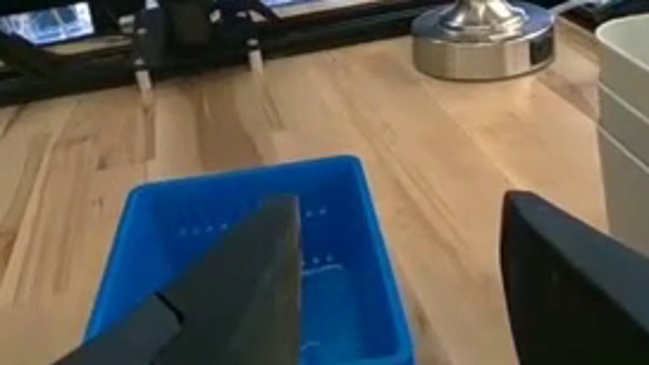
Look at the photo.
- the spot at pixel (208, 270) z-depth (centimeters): 8
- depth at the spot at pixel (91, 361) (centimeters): 6
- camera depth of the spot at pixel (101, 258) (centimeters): 47
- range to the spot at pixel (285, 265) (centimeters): 9
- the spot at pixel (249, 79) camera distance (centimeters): 72
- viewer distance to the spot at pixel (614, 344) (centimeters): 7
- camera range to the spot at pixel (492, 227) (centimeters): 45
